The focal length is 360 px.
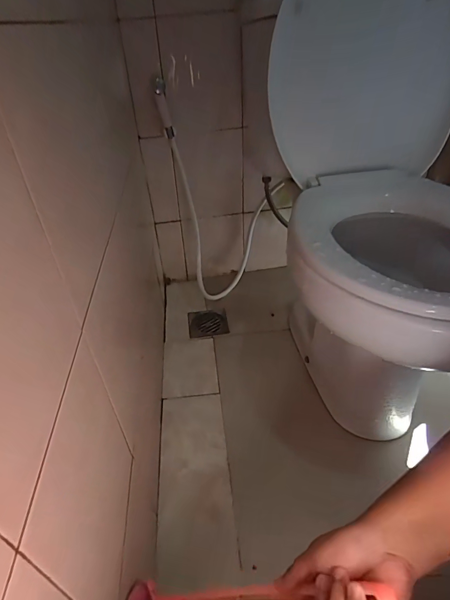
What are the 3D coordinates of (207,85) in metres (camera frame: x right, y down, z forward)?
(-0.045, -0.536, 0.921)

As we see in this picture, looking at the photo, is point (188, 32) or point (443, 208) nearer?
point (443, 208)

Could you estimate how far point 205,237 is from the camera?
120.6 cm

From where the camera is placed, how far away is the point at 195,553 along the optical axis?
1.967 ft

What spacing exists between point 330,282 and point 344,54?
2.051 feet

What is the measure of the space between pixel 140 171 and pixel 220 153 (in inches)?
9.81

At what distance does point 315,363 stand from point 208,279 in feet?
1.796

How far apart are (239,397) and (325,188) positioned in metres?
0.503

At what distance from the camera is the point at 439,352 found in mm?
469

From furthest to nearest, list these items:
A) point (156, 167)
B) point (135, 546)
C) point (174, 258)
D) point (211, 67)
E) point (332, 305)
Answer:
point (174, 258), point (156, 167), point (211, 67), point (135, 546), point (332, 305)

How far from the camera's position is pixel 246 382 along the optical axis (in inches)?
36.20

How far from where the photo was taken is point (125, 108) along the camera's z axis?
859 mm

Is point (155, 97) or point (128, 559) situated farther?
point (155, 97)

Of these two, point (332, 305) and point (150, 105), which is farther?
point (150, 105)

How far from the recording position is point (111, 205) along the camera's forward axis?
1001mm

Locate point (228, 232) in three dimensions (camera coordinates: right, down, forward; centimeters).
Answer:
(1.1, -22.1, 121.0)

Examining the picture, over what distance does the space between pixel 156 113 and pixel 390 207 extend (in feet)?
1.983

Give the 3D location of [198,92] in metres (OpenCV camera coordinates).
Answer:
(-0.068, -0.530, 0.940)

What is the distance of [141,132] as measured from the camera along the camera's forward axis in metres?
0.954

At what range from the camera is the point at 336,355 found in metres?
0.792

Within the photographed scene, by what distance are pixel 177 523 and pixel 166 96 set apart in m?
0.923

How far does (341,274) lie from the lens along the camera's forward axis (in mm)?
518

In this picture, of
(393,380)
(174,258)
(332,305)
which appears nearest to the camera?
(332,305)
